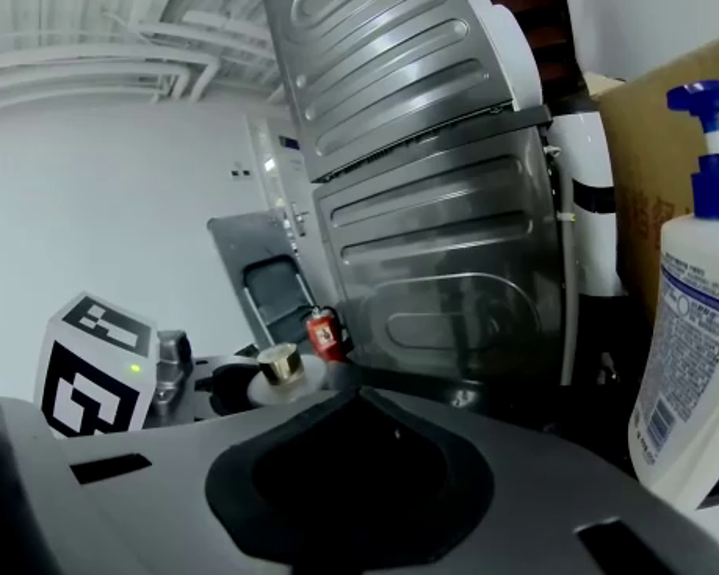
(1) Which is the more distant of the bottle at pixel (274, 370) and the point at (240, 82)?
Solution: the point at (240, 82)
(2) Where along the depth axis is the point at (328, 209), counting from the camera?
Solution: 54.0 centimeters
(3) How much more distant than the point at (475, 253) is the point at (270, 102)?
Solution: 155.4 centimeters
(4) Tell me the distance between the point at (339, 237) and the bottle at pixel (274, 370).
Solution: 44.0 centimeters
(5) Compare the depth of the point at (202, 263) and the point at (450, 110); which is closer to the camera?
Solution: the point at (450, 110)
